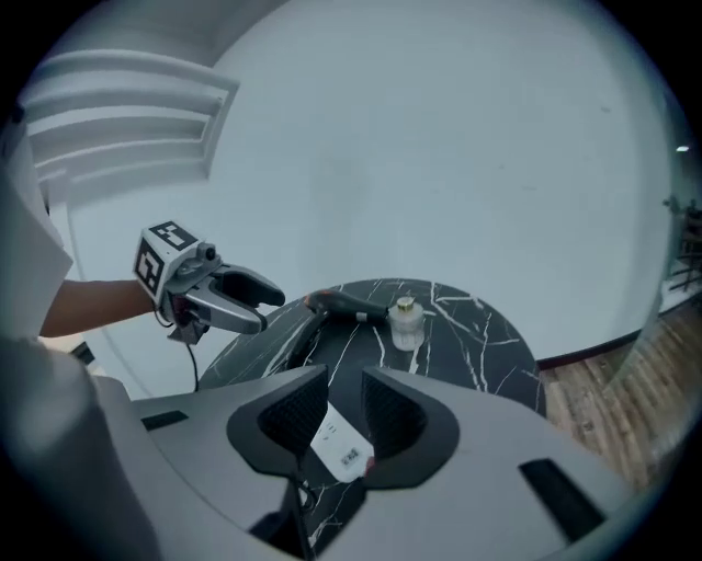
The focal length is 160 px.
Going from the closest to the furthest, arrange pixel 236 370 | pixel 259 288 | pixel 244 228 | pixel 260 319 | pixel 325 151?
pixel 260 319
pixel 259 288
pixel 236 370
pixel 325 151
pixel 244 228

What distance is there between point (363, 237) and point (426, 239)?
0.243 m

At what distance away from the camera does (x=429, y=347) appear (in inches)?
11.32

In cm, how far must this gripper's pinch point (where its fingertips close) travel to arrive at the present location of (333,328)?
31.6

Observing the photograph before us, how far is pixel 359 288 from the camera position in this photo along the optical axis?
61.7cm

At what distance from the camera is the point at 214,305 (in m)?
0.138

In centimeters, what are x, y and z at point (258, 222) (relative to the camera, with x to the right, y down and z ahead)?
(-46.6, -32.0, 76.9)

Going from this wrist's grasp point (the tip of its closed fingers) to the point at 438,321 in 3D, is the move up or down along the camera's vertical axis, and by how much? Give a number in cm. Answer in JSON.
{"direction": "down", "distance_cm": 3.3}

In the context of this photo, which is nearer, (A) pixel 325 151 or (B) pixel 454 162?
(B) pixel 454 162

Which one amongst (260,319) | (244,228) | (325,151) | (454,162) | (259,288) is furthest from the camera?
(244,228)

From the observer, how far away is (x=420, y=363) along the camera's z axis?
0.261 meters

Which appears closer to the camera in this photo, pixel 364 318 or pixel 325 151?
pixel 364 318

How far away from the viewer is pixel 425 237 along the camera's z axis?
576 mm

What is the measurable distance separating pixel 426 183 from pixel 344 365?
24.55 inches

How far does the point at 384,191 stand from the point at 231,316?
24.32 inches

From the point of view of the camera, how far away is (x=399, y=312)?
287 millimetres

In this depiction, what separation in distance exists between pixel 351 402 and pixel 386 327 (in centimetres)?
19.4

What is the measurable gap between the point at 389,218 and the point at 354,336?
45.6 cm

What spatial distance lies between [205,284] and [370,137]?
69.0 cm

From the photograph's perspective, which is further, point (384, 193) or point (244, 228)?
point (244, 228)

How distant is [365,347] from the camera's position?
32.8 centimetres

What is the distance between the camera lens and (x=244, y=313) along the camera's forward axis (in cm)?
14.9

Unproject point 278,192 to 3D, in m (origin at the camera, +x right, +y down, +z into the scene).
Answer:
(-0.326, -0.431, 0.679)

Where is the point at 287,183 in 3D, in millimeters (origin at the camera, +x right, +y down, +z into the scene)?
(-271, -456, 653)

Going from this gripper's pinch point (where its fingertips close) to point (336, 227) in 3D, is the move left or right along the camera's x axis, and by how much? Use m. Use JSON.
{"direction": "left", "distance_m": 0.043}

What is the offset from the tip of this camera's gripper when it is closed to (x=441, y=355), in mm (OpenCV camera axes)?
(176, 76, 156)

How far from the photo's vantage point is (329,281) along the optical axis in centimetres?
76.6
